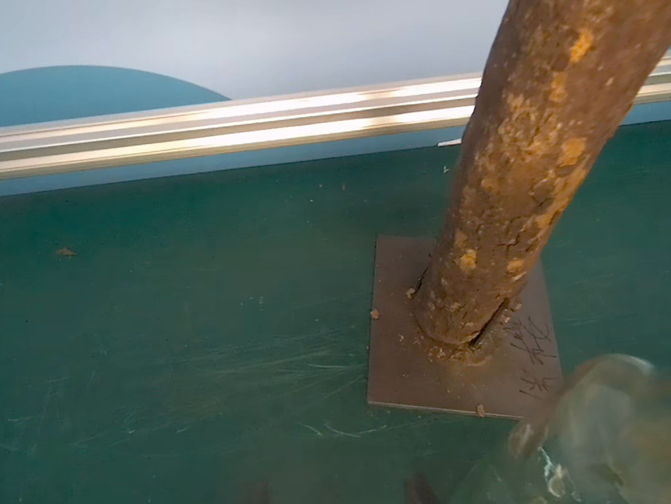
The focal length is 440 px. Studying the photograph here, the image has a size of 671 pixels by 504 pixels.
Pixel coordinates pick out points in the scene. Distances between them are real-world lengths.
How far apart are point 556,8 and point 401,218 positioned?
0.933 ft

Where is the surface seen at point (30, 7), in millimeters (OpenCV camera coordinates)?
(-230, -173, 328)

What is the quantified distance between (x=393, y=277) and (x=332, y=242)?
0.064m

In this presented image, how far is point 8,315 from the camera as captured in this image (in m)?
0.375

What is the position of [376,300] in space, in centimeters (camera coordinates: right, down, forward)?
(3.3, 3.8, 36.6)

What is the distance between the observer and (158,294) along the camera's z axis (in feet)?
1.243

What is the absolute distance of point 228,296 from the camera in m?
0.375

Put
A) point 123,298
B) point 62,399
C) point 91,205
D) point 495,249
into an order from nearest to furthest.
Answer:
1. point 495,249
2. point 62,399
3. point 123,298
4. point 91,205

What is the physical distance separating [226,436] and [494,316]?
20.0 centimetres

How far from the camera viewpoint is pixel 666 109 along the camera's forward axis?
45.3cm

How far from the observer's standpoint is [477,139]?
18.8 cm

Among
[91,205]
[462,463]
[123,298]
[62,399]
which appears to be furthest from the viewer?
[91,205]

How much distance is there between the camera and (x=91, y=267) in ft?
1.301

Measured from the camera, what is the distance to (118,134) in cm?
36.2

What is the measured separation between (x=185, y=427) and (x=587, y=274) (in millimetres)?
338

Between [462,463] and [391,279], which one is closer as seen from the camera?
[462,463]

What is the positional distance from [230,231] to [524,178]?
28.9 centimetres

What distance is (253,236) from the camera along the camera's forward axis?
16.04 inches

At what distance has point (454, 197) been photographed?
0.226m

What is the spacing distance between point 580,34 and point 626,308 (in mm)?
294

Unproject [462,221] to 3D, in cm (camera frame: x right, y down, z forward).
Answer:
(6.4, -1.4, 22.3)

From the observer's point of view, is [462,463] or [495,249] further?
[462,463]

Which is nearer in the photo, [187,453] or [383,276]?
[187,453]
